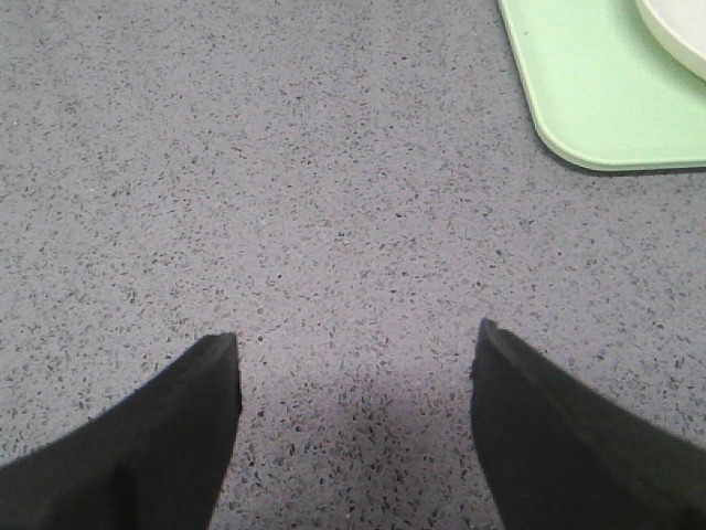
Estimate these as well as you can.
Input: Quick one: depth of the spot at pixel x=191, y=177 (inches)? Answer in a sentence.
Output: The spot at pixel x=191, y=177 lies at roughly 11.4 in from the camera.
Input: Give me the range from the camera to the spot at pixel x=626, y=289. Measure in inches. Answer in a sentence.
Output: The estimated depth of the spot at pixel x=626, y=289 from the camera is 10.1 in.
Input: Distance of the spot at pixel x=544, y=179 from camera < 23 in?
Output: Yes.
